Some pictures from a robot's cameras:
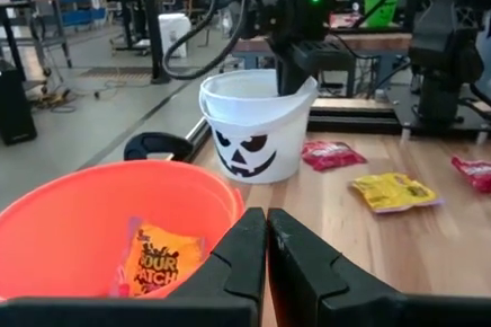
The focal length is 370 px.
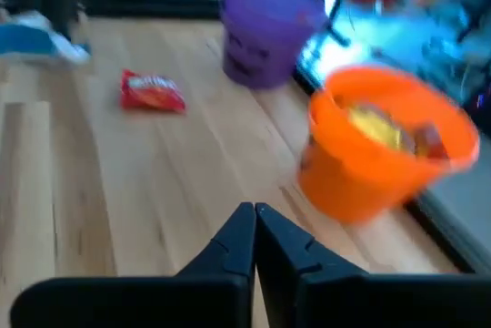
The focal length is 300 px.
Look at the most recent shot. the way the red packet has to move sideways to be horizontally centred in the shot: right.
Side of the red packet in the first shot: right.
